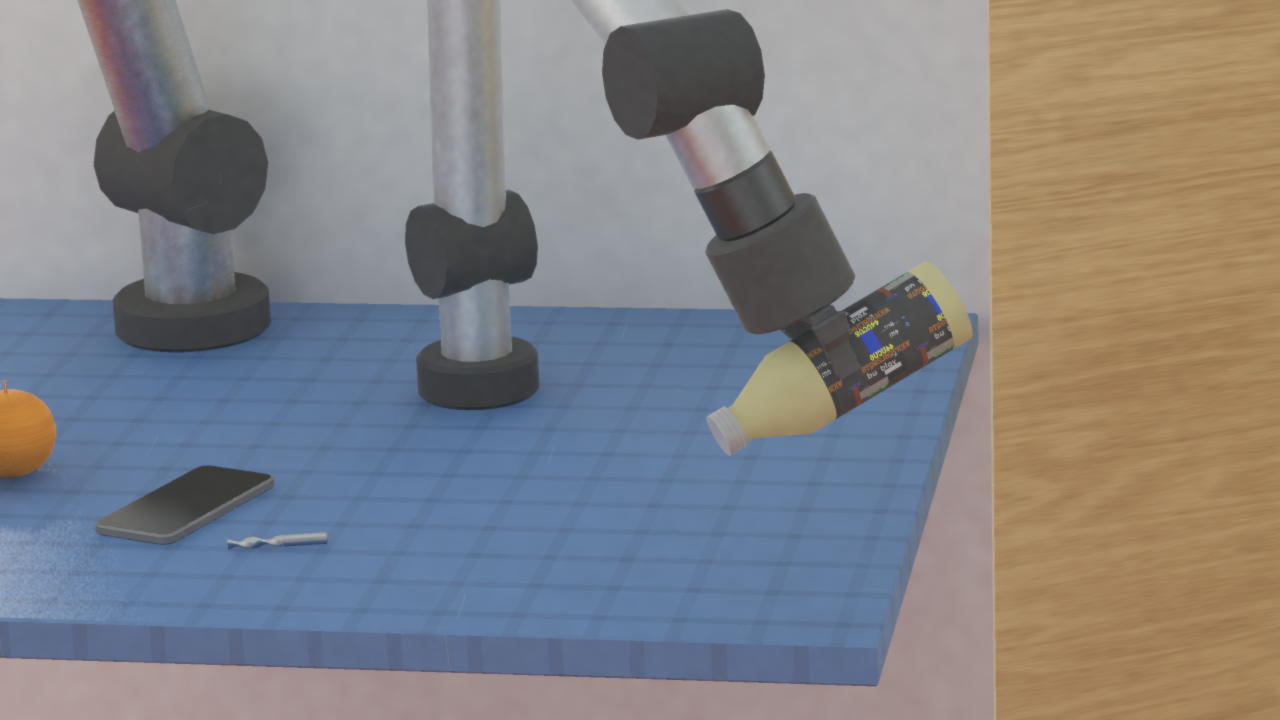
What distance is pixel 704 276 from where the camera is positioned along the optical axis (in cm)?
321.2

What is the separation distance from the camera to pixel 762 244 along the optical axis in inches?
96.85

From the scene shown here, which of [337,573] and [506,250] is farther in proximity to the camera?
[506,250]

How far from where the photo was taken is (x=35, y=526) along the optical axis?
276.4 centimetres

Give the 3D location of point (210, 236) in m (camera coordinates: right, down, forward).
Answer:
(-0.358, -0.103, 3.162)

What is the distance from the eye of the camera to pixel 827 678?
2498 mm

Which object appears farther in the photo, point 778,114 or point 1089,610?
point 1089,610

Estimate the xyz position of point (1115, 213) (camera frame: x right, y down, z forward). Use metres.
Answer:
(0.411, -0.127, 3.281)

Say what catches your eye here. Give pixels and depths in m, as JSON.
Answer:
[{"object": "phone", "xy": [184, 505], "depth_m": 2.771}]

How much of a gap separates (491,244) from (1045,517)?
0.651 metres

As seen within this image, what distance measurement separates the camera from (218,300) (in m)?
3.176

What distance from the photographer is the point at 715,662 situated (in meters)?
2.508

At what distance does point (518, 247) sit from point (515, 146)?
0.256m

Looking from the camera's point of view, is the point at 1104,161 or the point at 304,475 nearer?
the point at 304,475

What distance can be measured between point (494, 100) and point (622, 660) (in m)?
0.582

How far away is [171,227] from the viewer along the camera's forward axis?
3.151m

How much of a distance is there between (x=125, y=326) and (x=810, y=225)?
888mm

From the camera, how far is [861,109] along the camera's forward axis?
314.4cm
